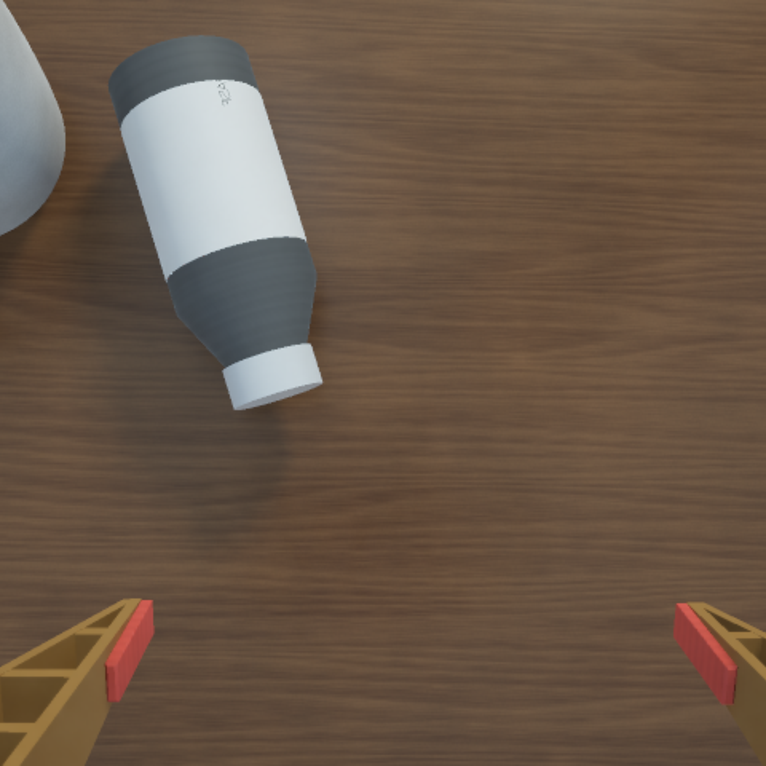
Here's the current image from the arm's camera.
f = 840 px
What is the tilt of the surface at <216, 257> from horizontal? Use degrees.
approx. 11 degrees
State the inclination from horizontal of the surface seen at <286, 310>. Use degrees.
approx. 44 degrees
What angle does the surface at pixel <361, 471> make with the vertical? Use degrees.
approx. 90 degrees
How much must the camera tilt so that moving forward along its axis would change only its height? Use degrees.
approx. 5 degrees
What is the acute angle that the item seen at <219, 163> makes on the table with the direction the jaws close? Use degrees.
approx. 72 degrees
